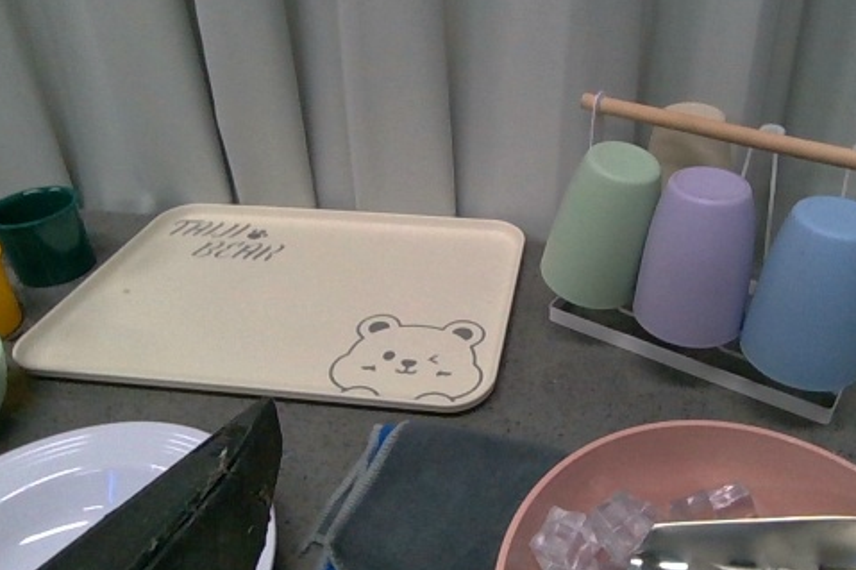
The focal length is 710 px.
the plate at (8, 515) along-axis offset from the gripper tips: 19 cm.
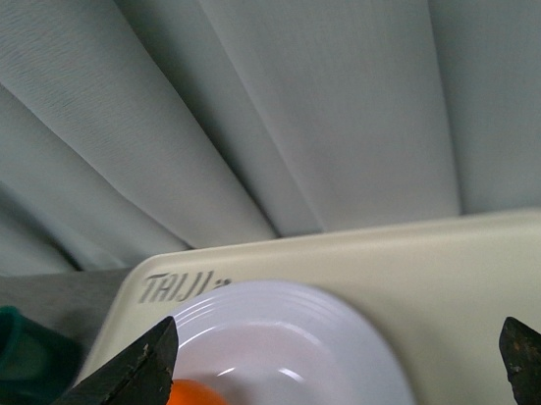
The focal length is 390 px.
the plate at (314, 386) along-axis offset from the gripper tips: 9 cm.
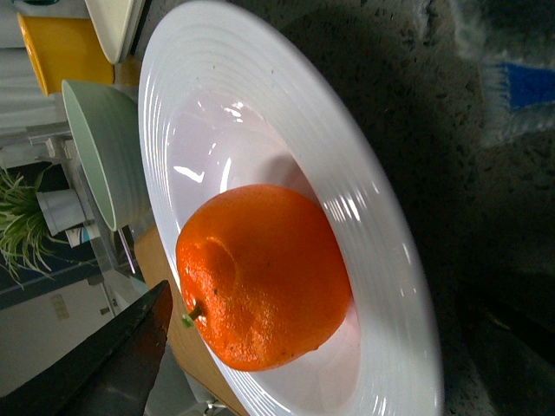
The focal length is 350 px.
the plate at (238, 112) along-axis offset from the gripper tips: 7 cm.
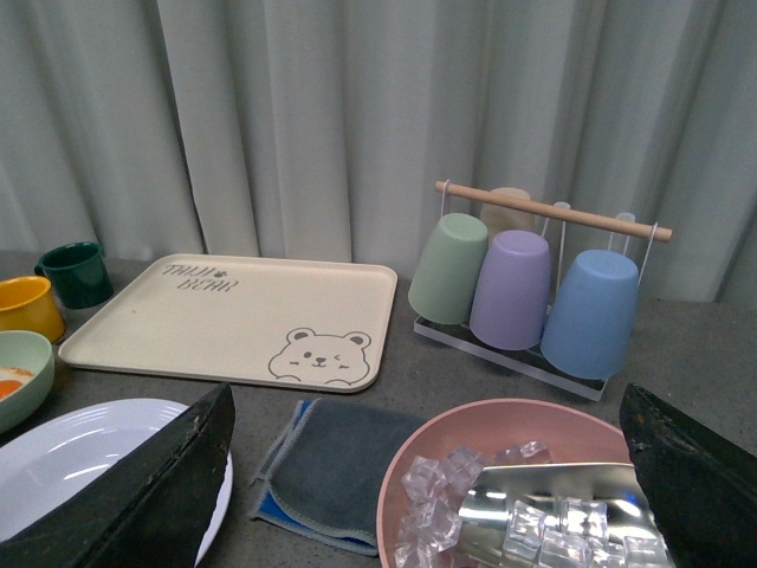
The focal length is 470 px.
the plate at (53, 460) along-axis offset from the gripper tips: 19 cm.
